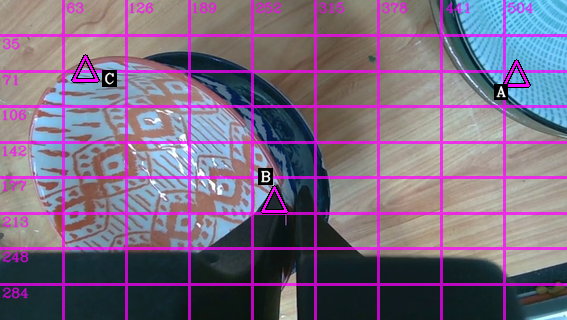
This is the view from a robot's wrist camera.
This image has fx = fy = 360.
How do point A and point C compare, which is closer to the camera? point A
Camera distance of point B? 12cm
